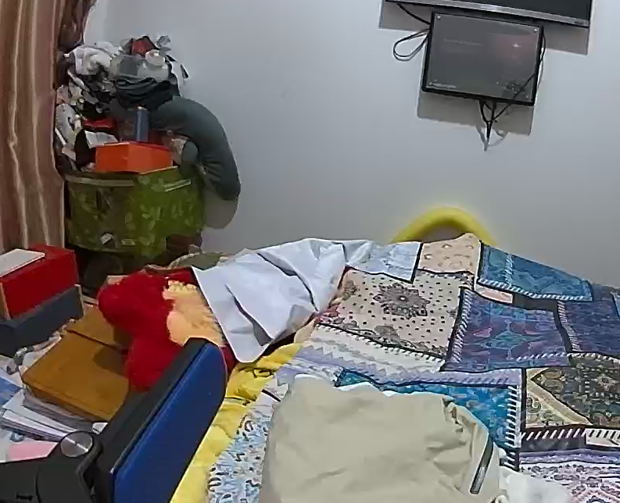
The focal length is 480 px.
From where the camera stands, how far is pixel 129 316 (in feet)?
2.401

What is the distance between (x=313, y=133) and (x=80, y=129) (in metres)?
0.960

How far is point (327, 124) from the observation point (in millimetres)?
1819

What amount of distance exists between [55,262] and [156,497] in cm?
121.9

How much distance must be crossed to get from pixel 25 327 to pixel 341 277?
764 mm

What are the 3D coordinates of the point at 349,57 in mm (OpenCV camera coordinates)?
(128, -732, 1715)

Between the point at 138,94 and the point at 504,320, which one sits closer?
the point at 504,320

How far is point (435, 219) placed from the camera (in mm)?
1752

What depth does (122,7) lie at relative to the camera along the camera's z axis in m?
1.987

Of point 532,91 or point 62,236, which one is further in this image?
point 62,236

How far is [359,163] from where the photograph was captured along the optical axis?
71.71 inches

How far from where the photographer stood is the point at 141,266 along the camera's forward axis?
1744 millimetres

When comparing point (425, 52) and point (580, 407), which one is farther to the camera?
point (425, 52)

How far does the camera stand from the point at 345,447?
44.9 centimetres

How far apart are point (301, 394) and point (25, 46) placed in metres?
1.797

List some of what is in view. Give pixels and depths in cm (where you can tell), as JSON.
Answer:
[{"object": "patchwork quilt", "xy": [500, 322], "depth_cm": 88.0}, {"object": "yellow blanket", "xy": [188, 494]}, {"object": "red plush toy", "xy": [148, 322], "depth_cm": 73.6}, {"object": "bed", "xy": [578, 329], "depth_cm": 76.1}]

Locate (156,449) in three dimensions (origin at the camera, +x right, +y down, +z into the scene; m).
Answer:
(-0.034, 0.041, 0.091)

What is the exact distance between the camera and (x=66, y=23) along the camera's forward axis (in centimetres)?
178.5
